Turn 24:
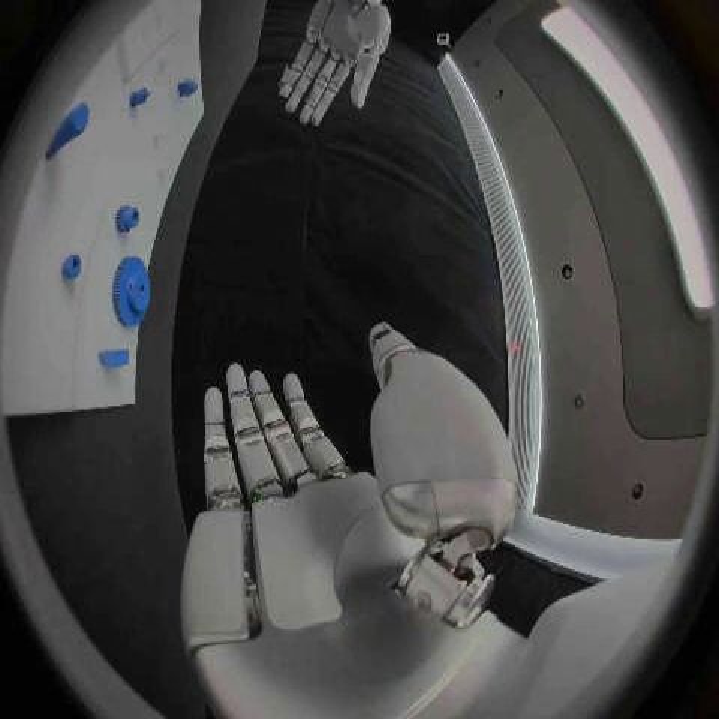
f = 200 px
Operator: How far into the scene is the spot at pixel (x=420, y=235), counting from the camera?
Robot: Approximately 81.1 cm
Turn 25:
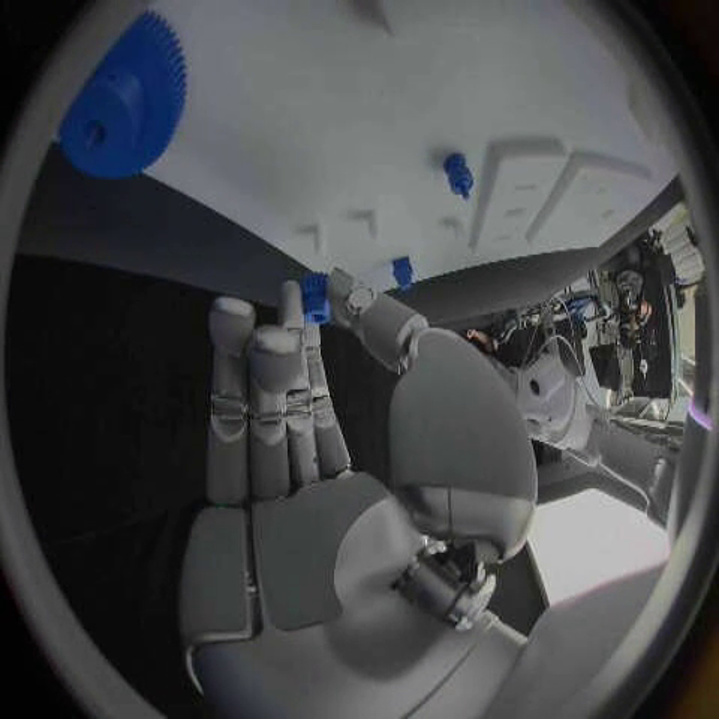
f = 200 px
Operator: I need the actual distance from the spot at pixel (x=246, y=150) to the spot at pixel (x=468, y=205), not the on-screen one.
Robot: Approximately 15.3 cm
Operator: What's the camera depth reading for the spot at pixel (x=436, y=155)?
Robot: Approximately 8.7 cm
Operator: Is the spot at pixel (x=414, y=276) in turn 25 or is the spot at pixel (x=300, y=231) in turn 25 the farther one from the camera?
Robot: The spot at pixel (x=414, y=276) in turn 25
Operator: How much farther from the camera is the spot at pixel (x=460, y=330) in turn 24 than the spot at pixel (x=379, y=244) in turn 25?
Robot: 68.6 cm
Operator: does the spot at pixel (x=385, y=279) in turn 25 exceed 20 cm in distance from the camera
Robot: Yes
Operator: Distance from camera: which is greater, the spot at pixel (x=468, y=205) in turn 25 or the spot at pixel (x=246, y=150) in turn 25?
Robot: The spot at pixel (x=468, y=205) in turn 25
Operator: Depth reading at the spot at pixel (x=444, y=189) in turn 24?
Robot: Approximately 90.3 cm
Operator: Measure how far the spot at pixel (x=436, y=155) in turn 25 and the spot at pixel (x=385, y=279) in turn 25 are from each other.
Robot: Approximately 16.0 cm
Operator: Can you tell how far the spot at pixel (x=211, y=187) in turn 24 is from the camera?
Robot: Approximately 50.9 cm
